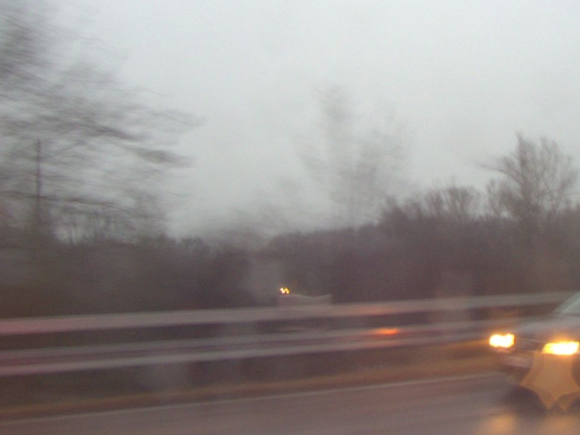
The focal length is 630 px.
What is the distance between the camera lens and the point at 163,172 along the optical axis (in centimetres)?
1550

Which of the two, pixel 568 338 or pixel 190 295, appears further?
pixel 190 295

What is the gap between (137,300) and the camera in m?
13.1

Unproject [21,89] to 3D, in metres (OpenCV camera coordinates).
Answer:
(-0.49, -0.23, 1.27)

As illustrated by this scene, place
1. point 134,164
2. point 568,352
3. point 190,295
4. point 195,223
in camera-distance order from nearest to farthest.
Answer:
point 568,352
point 190,295
point 195,223
point 134,164

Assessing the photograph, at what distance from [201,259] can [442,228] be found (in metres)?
6.75

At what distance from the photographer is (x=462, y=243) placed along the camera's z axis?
51.8ft

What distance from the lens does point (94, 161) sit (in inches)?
550

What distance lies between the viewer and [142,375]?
12.0 metres

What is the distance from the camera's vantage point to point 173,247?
44.9 ft

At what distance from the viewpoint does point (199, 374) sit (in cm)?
1313

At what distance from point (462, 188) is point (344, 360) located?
64.6m

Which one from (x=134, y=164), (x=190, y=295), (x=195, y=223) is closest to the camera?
(x=190, y=295)

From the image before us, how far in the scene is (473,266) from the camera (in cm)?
1566

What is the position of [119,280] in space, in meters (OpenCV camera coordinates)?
(-3.40, 1.23, 13.23)

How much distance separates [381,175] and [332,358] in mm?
8494

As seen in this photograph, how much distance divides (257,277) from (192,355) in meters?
4.23

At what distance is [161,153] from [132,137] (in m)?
1.63

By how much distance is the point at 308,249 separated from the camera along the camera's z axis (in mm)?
14809

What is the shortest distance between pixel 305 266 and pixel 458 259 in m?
4.18

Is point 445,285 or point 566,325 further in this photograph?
point 445,285

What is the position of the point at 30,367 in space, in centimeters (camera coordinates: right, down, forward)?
(-349, 198, 897)

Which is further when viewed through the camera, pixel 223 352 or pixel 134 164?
pixel 134 164
